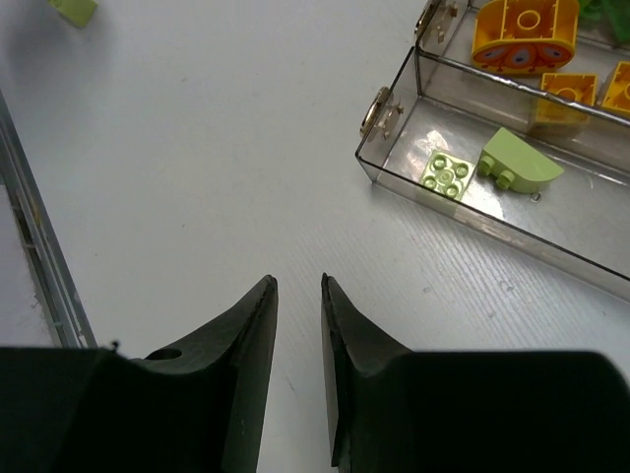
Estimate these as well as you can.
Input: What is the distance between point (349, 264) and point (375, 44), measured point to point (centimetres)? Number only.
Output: 18.5
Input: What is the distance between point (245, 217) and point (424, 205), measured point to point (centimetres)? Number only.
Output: 15.0
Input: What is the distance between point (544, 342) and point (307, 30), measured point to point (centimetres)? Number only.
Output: 31.4
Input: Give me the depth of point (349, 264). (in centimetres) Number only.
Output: 30.4
